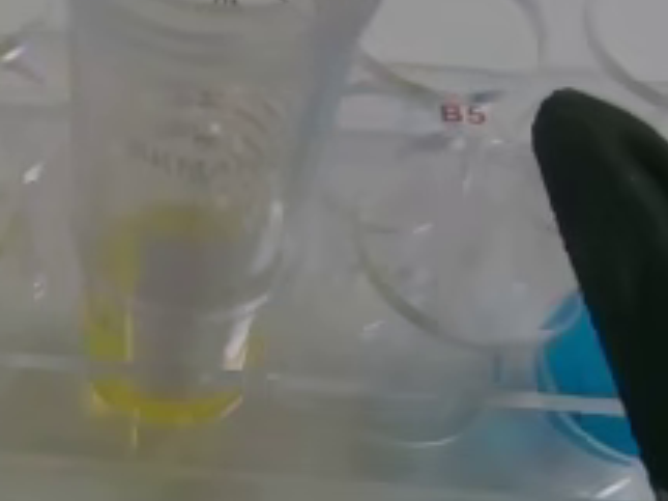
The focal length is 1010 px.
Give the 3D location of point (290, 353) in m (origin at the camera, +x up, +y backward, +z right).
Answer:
(-0.019, -0.194, -0.009)

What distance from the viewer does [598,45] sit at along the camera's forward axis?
10.15 inches

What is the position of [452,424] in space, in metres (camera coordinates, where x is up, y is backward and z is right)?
(-0.031, -0.199, 0.020)

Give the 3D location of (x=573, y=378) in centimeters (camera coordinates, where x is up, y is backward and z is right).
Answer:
(-2.0, -17.8, 3.6)

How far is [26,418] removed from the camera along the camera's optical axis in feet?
0.594

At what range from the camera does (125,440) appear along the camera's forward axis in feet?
0.605

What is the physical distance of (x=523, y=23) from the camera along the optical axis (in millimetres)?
258

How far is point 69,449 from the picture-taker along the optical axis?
0.181m

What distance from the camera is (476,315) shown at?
0.183 m

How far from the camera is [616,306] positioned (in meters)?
0.113

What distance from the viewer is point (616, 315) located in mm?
113

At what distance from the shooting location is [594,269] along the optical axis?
0.117 meters
